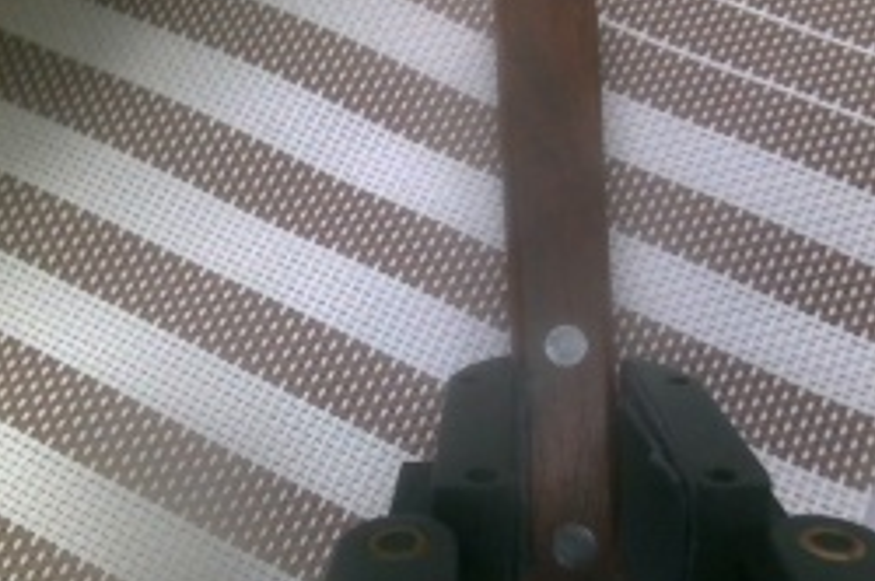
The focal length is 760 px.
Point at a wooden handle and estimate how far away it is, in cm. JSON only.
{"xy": [544, 8], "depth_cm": 9.9}
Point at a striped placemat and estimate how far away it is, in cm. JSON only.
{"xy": [131, 281], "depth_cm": 11.5}
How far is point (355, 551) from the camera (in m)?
0.064
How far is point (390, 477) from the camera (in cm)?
10.7
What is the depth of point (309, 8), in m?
0.126
